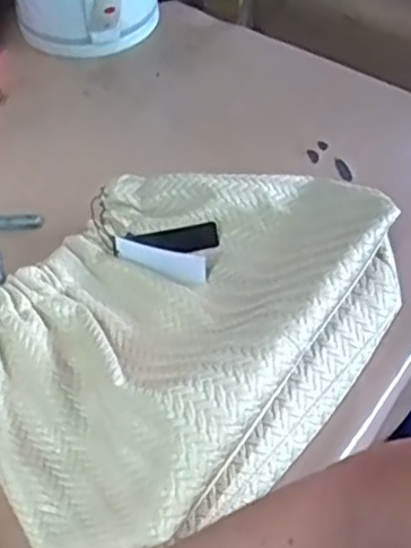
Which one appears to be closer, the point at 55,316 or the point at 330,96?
the point at 55,316

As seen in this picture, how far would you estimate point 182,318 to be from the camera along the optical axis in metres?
0.474

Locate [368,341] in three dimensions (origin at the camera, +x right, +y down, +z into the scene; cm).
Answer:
(11.0, 4.6, 47.4)

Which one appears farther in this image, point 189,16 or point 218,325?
point 189,16

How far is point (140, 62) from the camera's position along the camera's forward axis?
707 millimetres

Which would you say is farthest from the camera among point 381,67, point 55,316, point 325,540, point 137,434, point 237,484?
point 381,67

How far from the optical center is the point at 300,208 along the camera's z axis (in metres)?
0.514

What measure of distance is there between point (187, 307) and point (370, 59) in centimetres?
54.6

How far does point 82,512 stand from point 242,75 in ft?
1.531

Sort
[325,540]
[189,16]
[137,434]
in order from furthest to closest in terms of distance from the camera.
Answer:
1. [189,16]
2. [137,434]
3. [325,540]

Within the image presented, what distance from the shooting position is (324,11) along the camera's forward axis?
2.842ft

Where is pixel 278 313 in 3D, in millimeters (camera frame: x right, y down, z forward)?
(43, 23, 410)

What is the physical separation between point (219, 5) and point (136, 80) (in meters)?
0.291

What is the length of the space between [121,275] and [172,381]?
13.7 centimetres

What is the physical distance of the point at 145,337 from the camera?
18.45 inches

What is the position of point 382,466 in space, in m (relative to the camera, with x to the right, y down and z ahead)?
(0.075, 0.082, 0.297)

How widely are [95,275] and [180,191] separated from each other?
0.087 meters

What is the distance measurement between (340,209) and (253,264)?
72 mm

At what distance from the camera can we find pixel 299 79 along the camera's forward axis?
27.44 inches

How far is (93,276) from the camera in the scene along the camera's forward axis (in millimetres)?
502

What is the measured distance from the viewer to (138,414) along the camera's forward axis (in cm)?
36.9

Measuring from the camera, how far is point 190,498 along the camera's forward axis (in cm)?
33.9

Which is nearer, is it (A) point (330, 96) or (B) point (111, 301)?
(B) point (111, 301)
